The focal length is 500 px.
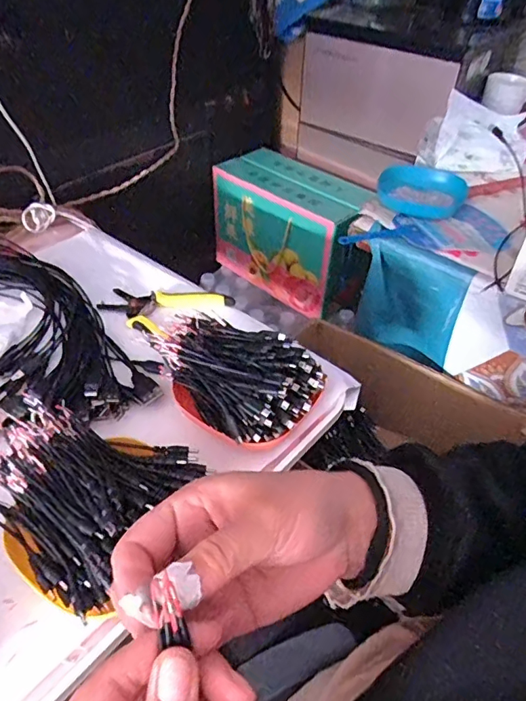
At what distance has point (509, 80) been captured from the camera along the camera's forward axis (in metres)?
0.902

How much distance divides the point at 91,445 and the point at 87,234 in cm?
43.0

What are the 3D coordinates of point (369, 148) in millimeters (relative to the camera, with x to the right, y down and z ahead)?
(209, -398, 985)

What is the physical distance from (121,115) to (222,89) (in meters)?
0.220

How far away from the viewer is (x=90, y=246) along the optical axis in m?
0.733

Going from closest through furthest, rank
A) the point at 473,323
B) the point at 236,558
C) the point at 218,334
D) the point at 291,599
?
the point at 236,558, the point at 291,599, the point at 218,334, the point at 473,323

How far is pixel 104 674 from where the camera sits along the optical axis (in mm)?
186

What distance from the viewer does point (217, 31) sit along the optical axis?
900 mm

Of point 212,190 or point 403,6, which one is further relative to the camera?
point 212,190

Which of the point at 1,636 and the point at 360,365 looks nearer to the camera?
the point at 1,636

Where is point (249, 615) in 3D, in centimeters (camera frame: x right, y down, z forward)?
(-0.7, 13.4, 25.2)

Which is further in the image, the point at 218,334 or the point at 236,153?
the point at 236,153

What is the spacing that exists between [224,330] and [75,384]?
0.529 feet

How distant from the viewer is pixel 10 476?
0.407 metres

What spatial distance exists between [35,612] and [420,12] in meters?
1.050

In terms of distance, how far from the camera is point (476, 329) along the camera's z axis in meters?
0.708

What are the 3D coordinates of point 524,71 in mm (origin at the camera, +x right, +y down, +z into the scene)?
(477, -508, 909)

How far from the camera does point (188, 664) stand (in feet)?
0.620

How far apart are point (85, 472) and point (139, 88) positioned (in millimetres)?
701

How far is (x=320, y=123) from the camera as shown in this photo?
1018mm

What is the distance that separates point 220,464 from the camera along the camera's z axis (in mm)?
438

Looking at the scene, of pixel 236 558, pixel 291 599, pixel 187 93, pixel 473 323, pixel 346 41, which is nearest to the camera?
pixel 236 558

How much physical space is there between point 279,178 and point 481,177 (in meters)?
0.383
